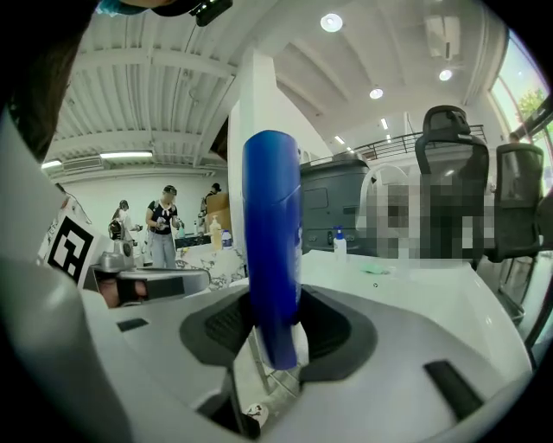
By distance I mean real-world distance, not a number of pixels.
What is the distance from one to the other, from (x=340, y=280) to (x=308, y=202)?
546 mm

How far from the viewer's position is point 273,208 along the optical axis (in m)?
0.06

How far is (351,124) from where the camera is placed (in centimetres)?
454.6

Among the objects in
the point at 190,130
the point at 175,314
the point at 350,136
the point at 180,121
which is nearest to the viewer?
the point at 175,314

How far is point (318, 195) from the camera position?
792 millimetres

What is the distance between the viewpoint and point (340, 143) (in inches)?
199.85

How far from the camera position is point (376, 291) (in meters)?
0.36

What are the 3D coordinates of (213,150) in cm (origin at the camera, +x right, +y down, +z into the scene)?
(-159.0, -172.0, 277.9)

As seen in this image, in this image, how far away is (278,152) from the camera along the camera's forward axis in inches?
2.34

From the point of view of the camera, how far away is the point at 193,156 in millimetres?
3081

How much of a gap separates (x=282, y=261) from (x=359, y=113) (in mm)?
7099

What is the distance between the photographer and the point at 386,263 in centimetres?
41.2

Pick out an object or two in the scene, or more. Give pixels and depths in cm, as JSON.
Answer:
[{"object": "tall blue bottle", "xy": [272, 247], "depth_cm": 6.6}]

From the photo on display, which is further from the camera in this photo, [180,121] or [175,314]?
[180,121]

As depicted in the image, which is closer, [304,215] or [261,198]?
[261,198]

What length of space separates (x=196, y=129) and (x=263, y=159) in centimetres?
329.3

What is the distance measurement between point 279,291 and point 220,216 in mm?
1801

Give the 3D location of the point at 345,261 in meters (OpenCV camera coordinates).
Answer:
(0.271, 0.166, 0.489)
